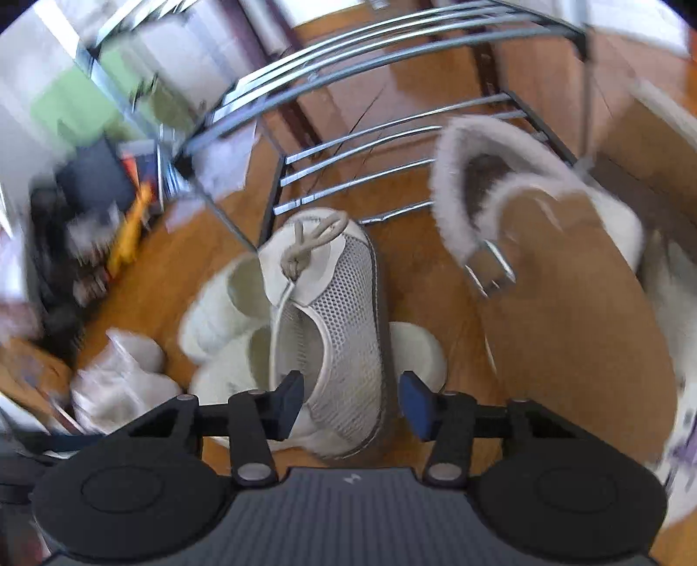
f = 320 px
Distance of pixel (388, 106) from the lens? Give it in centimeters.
57.1 centimeters
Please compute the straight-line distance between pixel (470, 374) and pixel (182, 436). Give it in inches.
9.7 inches
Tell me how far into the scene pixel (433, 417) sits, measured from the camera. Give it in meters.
0.086 meters
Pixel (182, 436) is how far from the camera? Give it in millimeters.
65 millimeters
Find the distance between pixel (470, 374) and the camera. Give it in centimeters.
26.3 centimeters
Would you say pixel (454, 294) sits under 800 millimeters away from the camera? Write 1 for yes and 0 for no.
1
